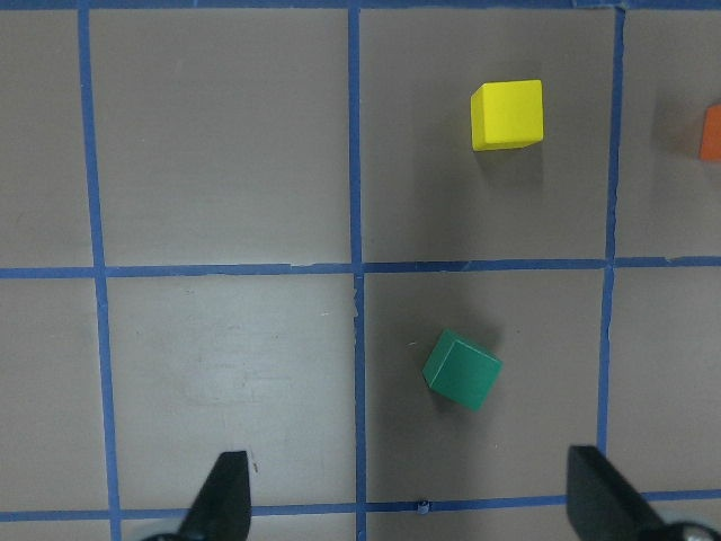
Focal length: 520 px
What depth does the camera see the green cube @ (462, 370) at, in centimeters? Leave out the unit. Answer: 45.5
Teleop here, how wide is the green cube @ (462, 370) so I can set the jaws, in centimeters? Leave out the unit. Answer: 6.3
